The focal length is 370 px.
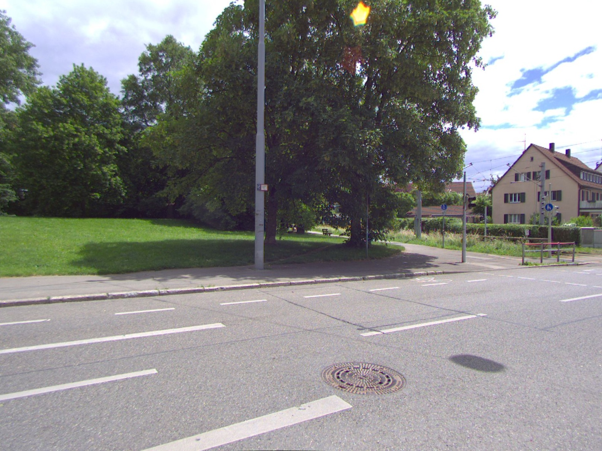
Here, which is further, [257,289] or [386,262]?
[386,262]

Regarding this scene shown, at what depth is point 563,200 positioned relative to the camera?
49.5 metres

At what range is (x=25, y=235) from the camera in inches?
676

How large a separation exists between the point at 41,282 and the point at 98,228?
18342 millimetres

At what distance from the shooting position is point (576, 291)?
9527 millimetres

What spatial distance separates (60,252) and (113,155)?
23778 millimetres

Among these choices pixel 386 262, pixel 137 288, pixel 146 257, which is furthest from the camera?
pixel 386 262

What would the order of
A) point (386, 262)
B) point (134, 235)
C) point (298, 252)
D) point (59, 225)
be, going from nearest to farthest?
point (386, 262) → point (298, 252) → point (134, 235) → point (59, 225)

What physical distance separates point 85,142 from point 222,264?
27.3m

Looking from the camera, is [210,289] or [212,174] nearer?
[210,289]

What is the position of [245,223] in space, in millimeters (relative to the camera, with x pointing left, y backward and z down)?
(5408, -35645, -192)

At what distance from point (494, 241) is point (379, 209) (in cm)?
891

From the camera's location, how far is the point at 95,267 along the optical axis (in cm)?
1052

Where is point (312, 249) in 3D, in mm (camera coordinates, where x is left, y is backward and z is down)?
(-508, -17387, 1097)

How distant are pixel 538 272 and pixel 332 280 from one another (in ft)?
26.2

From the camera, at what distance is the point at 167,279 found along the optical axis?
9255mm

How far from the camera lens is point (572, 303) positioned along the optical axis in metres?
7.93

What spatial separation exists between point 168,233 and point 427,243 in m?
17.6

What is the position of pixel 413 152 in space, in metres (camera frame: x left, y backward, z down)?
(-4.40, -14.81, -2.75)

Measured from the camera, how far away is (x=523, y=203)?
5313 cm

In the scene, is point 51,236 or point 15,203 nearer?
point 51,236

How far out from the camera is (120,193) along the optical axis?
3548cm

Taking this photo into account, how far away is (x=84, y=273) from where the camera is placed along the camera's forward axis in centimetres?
988
